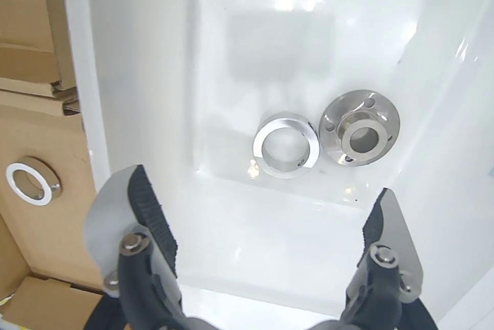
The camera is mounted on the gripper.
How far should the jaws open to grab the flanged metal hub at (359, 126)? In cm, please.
5.3 centimeters
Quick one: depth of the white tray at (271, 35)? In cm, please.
15.6 centimeters
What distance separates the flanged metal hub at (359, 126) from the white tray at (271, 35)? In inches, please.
3.3 inches
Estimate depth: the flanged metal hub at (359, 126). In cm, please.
15.6 centimeters
